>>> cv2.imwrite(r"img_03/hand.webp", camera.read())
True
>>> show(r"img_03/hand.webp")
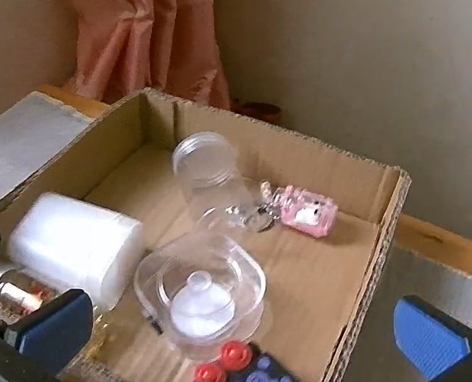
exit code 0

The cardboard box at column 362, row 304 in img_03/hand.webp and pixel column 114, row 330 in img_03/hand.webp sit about 168 mm from each other.
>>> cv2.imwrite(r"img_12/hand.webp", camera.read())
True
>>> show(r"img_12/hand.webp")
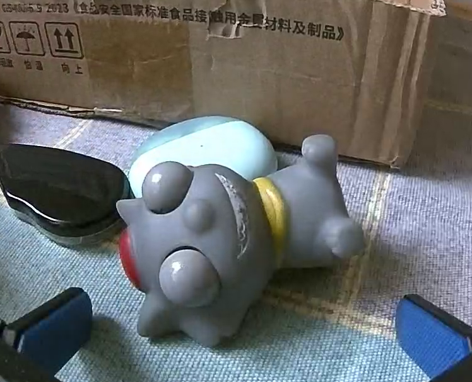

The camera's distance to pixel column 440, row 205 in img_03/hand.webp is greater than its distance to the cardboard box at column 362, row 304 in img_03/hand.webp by 681 mm.
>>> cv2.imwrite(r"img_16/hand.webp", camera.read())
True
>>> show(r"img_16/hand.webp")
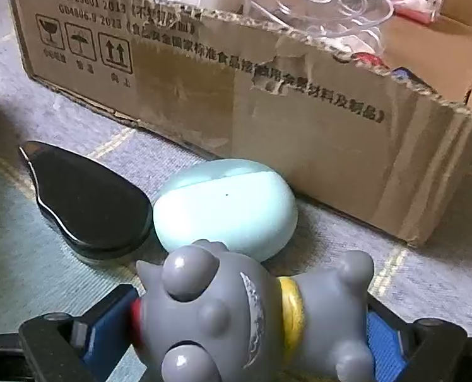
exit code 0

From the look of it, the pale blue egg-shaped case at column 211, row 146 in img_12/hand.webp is 182 mm from the camera.
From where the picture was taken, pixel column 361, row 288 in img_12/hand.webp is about 160 mm away.
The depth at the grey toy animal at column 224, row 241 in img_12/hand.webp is 129 mm.
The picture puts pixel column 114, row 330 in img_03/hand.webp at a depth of 309 mm.
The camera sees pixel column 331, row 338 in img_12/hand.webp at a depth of 146 mm.
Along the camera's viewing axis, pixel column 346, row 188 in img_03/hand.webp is 391 mm out.
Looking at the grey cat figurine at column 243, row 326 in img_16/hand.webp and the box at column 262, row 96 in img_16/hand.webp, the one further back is the box.
